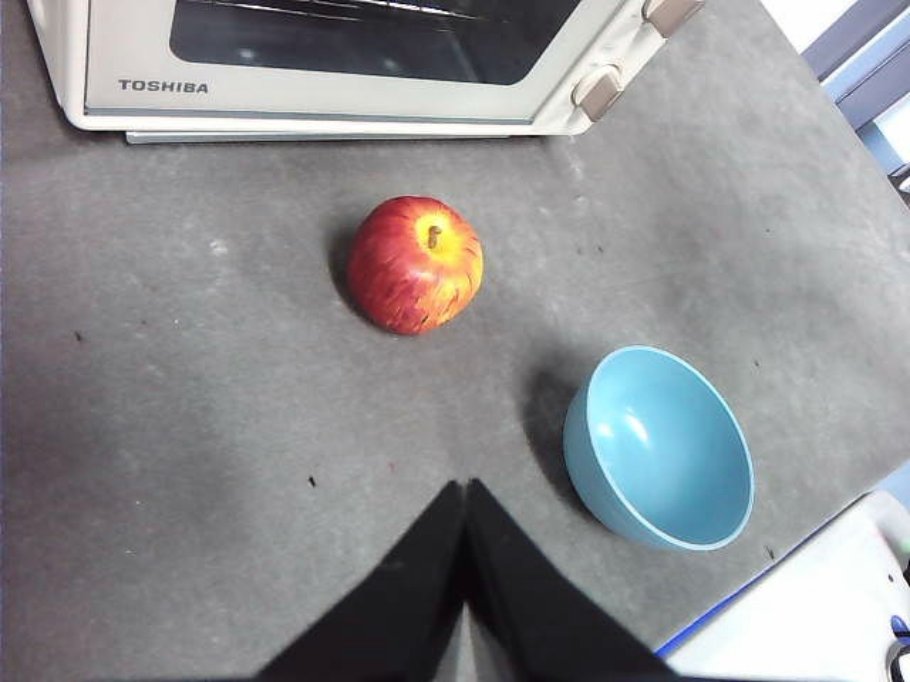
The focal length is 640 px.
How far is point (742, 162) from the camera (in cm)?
71.2
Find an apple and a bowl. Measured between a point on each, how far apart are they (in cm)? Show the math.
Apple: pixel (415, 263), depth ≈ 33.7 cm
Bowl: pixel (659, 462), depth ≈ 42.4 cm
Offset in the image plane ≈ 19.4 cm
Depth offset = 42.4 - 33.7 = 8.7 cm
Distance = √(offset in the image plane² + depth offset²) = √(19.4² + 8.7²) = 21.3 cm
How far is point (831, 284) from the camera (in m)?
0.680
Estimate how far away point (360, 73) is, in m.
0.363
